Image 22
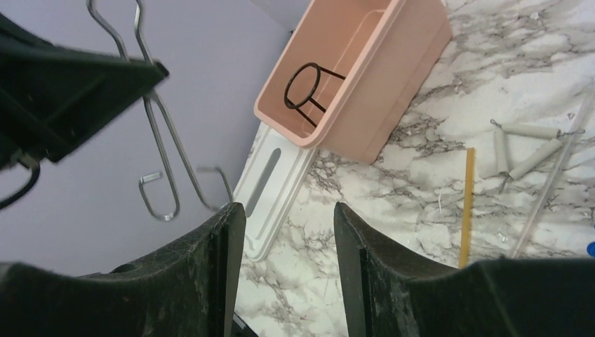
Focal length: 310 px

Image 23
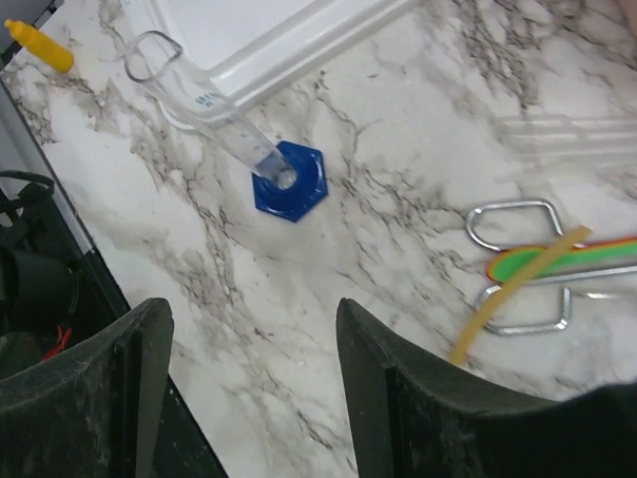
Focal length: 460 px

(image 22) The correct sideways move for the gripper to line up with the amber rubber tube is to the right.
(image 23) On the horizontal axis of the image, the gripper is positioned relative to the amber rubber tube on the left.
